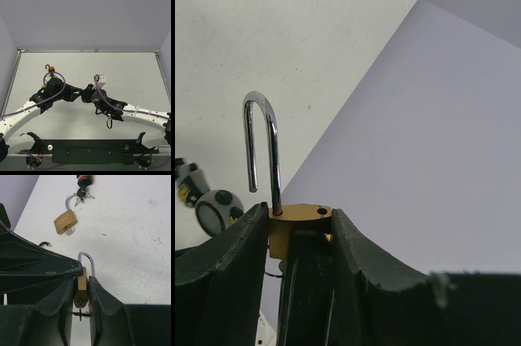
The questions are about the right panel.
The distance separating the brass padlock at [300, 215] from the fingertips is 0.2 cm.
